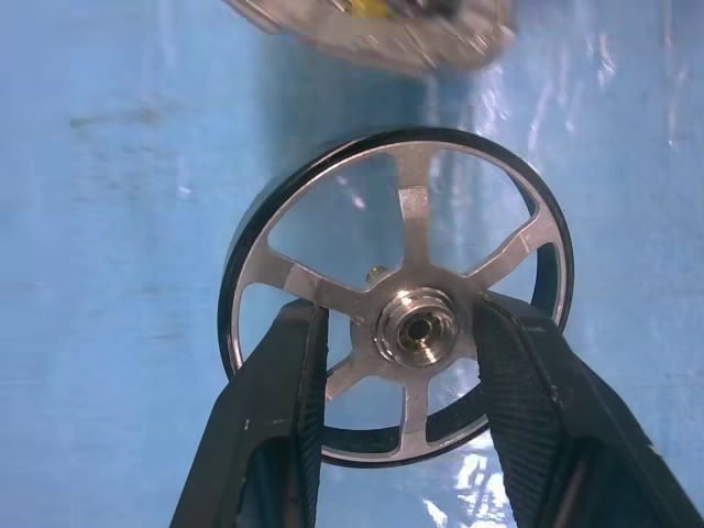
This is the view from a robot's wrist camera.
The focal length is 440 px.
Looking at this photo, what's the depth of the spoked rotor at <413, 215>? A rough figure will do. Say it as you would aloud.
ninety-three millimetres
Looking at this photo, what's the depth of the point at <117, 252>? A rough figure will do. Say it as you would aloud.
two hundred seventeen millimetres
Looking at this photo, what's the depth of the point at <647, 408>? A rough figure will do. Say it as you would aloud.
one hundred eighty-nine millimetres
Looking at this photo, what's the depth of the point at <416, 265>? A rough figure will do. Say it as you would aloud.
ninety-eight millimetres
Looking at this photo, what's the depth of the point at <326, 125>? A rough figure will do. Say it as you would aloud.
one hundred ninety-one millimetres
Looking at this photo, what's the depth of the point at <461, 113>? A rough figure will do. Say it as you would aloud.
one hundred eighty-four millimetres
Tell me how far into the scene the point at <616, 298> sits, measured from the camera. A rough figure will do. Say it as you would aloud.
one hundred eighty-four millimetres
